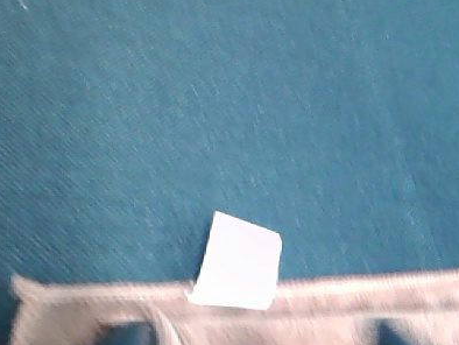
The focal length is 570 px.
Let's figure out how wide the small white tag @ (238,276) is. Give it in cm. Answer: 3.0 cm
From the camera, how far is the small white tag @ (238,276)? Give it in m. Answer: 0.210 m
